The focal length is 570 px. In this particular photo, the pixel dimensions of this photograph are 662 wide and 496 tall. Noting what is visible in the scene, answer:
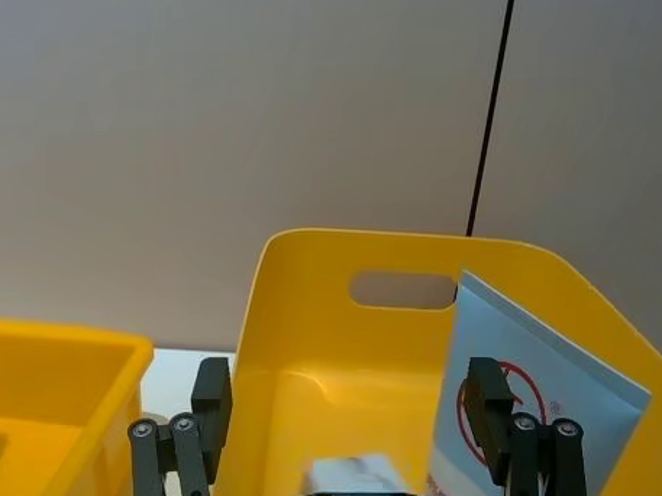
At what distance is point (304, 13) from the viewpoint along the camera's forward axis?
14.19 inches

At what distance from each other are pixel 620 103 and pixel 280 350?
0.289 meters

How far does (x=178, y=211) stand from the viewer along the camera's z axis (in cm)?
41.2

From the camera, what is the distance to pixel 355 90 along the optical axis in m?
0.380

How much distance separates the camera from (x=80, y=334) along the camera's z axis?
340 mm

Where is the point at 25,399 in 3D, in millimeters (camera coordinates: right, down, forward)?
(-195, 97, 354)

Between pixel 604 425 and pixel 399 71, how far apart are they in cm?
27.3

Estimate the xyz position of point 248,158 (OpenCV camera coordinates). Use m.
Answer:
(-0.058, -0.062, 0.397)

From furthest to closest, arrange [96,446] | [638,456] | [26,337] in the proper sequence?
[26,337] → [638,456] → [96,446]

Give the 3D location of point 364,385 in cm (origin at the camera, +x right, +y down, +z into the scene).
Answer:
(2.5, 10.4, 42.8)

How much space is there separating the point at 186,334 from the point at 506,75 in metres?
0.305

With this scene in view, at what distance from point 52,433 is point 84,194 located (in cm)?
16.5

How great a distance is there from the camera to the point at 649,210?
415 millimetres

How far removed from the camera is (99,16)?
35.7 cm

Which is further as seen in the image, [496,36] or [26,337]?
[496,36]

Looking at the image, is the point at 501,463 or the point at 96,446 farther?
the point at 96,446

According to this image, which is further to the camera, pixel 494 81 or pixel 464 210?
pixel 464 210

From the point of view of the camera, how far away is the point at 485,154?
1.313 ft

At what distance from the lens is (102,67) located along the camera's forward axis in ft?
1.212

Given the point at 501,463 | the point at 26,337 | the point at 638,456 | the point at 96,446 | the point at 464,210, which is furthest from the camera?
the point at 464,210

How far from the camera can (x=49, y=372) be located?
0.344 metres

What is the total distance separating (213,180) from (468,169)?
0.179 meters

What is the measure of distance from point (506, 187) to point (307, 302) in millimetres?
164
